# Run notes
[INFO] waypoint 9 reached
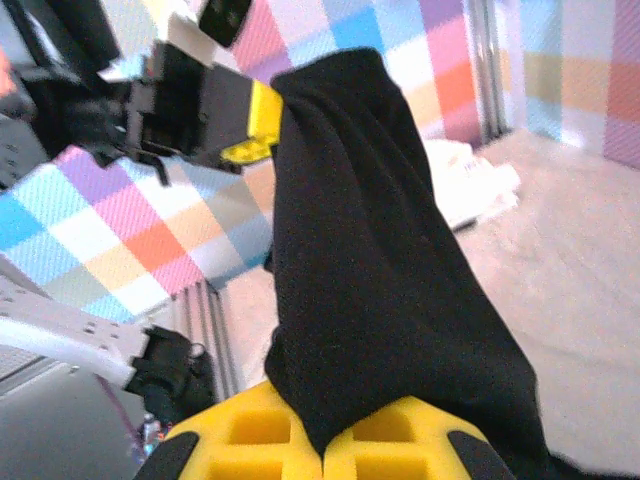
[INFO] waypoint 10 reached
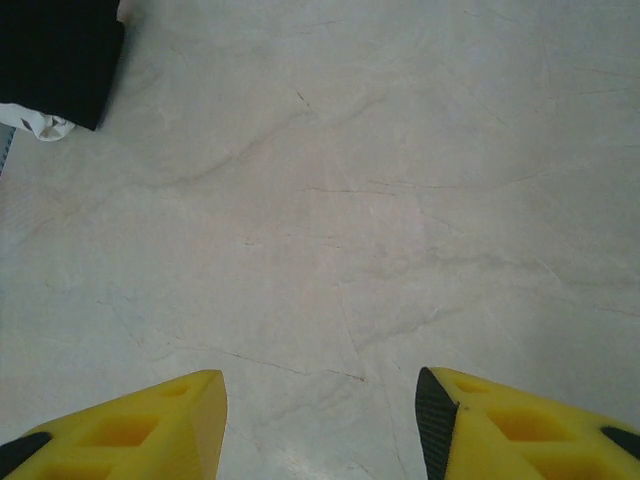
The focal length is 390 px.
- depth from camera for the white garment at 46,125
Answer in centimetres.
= 43.7
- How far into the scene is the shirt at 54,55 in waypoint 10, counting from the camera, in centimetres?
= 39.4
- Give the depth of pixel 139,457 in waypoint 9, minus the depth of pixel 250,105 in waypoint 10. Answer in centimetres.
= 23.8
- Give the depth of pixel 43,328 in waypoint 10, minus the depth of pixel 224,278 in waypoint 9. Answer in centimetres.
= -43.3
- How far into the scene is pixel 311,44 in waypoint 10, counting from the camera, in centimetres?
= 29.1
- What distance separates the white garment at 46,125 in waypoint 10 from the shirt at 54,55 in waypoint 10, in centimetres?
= 8.2
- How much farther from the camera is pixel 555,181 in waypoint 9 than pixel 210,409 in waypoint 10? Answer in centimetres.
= 58.1
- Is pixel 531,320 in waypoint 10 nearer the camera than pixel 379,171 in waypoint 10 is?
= yes
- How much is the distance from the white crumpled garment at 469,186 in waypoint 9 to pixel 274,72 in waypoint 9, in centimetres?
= 38.7
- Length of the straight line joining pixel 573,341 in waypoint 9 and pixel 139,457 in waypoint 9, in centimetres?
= 59.1
